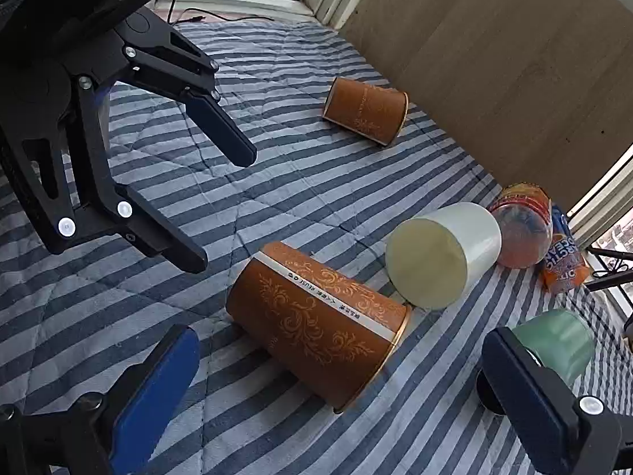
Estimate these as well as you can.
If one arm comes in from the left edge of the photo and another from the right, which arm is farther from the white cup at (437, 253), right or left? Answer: Left.
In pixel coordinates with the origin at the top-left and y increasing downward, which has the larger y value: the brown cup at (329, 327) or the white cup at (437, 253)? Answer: The brown cup.
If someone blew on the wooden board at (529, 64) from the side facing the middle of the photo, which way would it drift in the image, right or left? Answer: Right.
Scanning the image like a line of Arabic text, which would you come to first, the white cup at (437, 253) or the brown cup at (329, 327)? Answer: The white cup.
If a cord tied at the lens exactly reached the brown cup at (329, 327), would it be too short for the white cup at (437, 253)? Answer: Yes.
